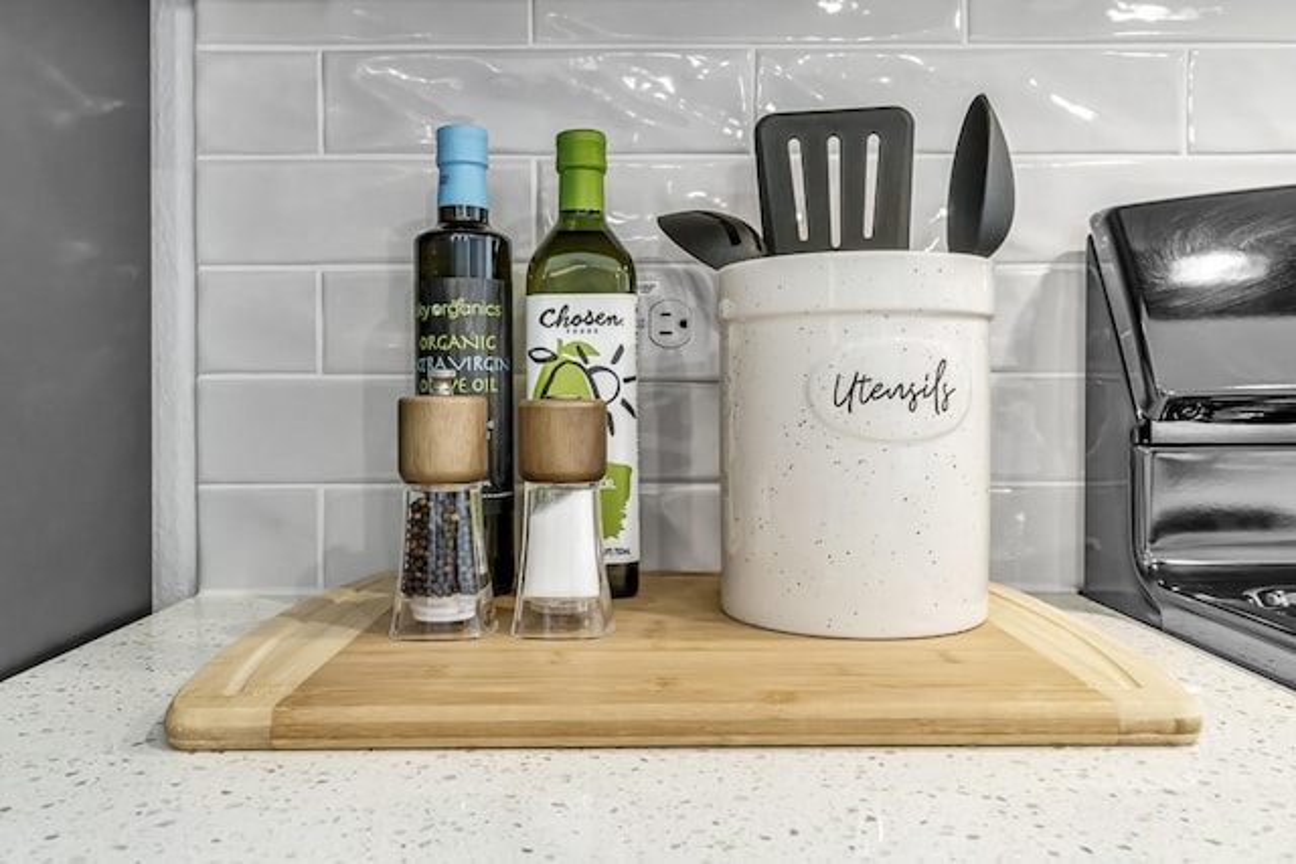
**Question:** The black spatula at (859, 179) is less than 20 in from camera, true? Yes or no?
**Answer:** No

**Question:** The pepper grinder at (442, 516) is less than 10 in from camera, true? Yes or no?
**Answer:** No

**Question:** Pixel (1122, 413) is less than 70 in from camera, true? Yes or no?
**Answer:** Yes

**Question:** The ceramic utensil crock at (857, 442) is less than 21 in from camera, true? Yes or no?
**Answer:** No

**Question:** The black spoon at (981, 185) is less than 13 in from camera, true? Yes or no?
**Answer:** No

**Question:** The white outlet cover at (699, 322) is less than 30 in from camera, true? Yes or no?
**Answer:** No

